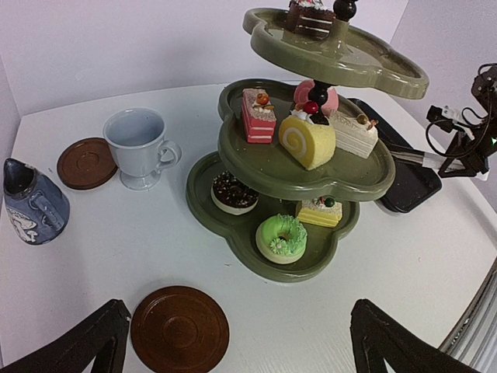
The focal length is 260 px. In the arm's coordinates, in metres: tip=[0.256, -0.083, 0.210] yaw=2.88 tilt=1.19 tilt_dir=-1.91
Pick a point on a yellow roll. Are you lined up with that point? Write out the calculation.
Yellow roll: at (311, 143)
Spot straight below the gripper: (204, 356)
Offset right in the image: about 0.079 m
Offset up in the image: about 0.172 m
Image right, in the arm's axes = (cos(yaw), sin(yaw)) = (cos(2.88), sin(2.88)) = (-0.966, 0.259)
Image up, in the arm's axes = (-sin(yaw), cos(yaw)) = (-0.259, -0.966)
Move = offset right * image right + offset up * image up = 0.079 * (-0.966, 0.259) + 0.172 * (-0.259, -0.966) = (-0.121, -0.146) m
New position = tip + move = (0.256, -0.083) + (-0.121, -0.146) = (0.135, -0.229) m
Length of the move = sqrt((-0.121)^2 + (-0.146)^2) = 0.190 m
Lined up (within 0.02 m)? 0.190 >= 0.02, so no
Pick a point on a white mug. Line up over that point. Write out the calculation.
White mug: at (135, 131)
Spot straight below the gripper: (204, 356)
Offset right in the image: about -0.128 m
Offset up in the image: about 0.272 m
Image right, in the arm's axes = (cos(yaw), sin(yaw)) = (cos(2.88), sin(2.88)) = (-0.966, 0.259)
Image up, in the arm's axes = (-sin(yaw), cos(yaw)) = (-0.259, -0.966)
Move = offset right * image right + offset up * image up = -0.128 * (-0.966, 0.259) + 0.272 * (-0.259, -0.966) = (0.053, -0.296) m
New position = tip + move = (0.256, -0.083) + (0.053, -0.296) = (0.309, -0.379) m
Length of the move = sqrt(0.053^2 + (-0.296)^2) = 0.301 m
Already lined up (within 0.02 m)? 0.301 >= 0.02, so no
